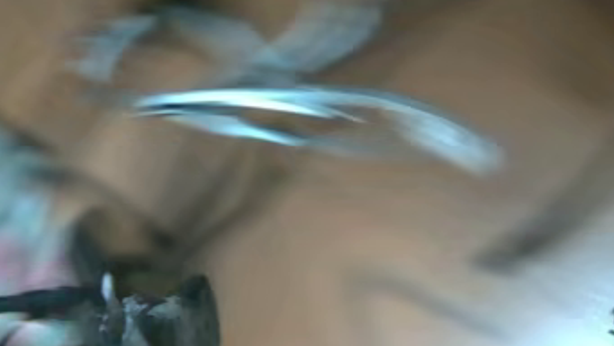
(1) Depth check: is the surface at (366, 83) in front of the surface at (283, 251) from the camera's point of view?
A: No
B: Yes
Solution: B
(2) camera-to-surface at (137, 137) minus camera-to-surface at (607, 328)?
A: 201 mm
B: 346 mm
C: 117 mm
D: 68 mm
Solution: B
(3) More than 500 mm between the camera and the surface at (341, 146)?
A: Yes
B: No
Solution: B
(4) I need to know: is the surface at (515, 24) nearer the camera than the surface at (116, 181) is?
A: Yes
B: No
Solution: A
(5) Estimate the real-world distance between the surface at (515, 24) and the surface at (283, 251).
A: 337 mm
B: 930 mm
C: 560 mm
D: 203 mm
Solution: D
